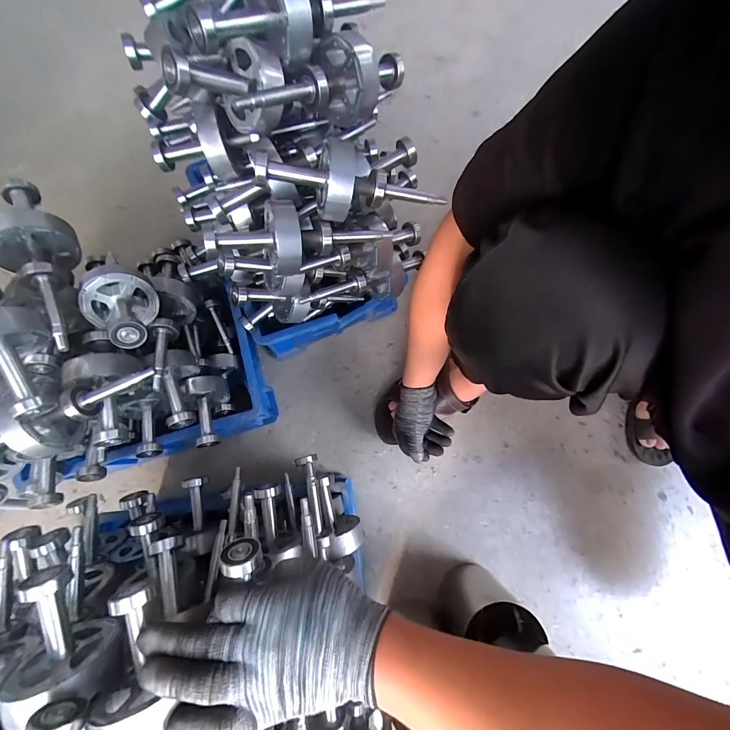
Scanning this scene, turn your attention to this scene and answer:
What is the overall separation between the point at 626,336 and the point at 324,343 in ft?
1.928

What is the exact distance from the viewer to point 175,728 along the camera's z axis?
0.240 metres

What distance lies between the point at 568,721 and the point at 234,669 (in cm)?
22.0

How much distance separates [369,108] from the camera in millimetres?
398

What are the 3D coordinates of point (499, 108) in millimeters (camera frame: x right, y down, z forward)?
(366, -696, 943)

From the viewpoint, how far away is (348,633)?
0.937 feet

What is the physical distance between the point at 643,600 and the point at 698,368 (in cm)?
70.8

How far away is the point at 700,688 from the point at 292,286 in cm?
97.6

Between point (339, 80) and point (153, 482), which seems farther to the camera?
point (153, 482)

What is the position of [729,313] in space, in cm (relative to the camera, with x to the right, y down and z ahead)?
(18.5, -2.6, 17.6)

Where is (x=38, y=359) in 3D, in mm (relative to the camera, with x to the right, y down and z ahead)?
(-355, -6, 378)

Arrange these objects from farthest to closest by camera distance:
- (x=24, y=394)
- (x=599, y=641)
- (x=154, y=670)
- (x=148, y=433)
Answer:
(x=599, y=641) → (x=148, y=433) → (x=24, y=394) → (x=154, y=670)

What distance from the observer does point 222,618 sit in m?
0.272

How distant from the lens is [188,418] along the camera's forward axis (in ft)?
1.537

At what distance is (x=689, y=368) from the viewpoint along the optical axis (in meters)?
0.203

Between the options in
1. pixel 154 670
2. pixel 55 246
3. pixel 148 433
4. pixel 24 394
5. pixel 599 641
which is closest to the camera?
pixel 154 670

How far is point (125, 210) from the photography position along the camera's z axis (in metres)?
0.838

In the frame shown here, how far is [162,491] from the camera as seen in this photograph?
2.184 ft

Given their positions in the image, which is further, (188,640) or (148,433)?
(148,433)

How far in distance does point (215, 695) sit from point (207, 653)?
0.026 metres

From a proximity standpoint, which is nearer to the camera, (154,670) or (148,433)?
(154,670)

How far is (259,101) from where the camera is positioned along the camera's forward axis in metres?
0.319

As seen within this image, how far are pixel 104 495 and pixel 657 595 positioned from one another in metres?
1.072
